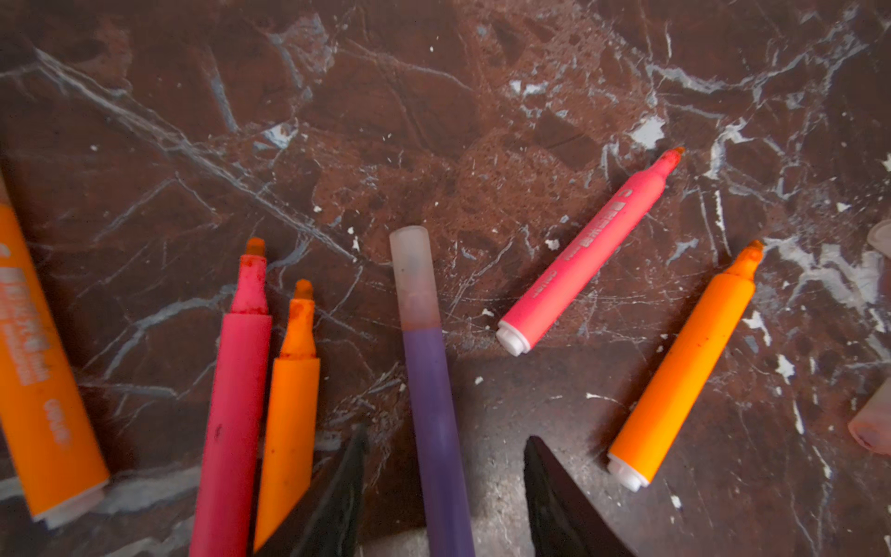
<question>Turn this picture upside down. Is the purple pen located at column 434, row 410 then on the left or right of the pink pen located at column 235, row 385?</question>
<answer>left</answer>
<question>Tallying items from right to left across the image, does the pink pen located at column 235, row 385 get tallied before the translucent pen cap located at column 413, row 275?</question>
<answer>no</answer>
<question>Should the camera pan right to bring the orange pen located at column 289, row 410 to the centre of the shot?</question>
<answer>no</answer>
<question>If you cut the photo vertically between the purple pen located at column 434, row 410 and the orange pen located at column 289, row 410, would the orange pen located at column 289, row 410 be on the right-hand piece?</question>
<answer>no</answer>
